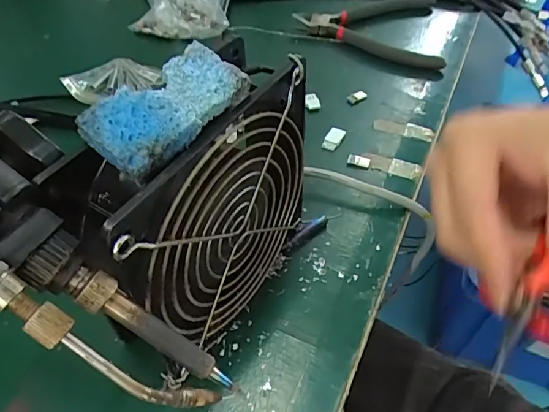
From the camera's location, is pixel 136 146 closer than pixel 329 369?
Yes

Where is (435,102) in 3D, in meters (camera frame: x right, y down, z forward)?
(0.132, -0.085, 0.366)

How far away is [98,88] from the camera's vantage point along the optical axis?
0.378 m

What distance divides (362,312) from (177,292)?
0.111m

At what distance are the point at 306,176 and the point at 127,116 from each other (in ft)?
0.530

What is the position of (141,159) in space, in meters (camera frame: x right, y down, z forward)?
(-0.044, -0.016, 0.150)

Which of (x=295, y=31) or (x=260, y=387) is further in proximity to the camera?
(x=295, y=31)

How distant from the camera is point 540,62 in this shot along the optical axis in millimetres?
470

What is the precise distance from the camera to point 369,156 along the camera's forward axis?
1.072ft

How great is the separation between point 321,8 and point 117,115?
0.408 meters

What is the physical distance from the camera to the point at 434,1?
48.1 cm

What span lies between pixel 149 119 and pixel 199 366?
0.087m

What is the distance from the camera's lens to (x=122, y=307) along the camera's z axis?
149 millimetres

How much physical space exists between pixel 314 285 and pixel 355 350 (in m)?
0.043

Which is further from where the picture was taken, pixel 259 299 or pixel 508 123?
pixel 259 299

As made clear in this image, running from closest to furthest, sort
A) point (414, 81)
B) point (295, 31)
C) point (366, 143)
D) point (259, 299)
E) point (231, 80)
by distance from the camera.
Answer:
point (231, 80), point (259, 299), point (366, 143), point (414, 81), point (295, 31)

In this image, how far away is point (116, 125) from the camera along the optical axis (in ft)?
0.509

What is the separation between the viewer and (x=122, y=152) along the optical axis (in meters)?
0.150

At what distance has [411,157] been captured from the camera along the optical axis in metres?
0.324

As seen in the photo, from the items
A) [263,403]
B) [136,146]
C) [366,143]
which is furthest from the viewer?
[366,143]

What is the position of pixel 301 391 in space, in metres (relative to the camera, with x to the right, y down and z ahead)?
(0.013, 0.091, 0.221)

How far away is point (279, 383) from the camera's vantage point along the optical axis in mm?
224

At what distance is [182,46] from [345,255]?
0.932ft
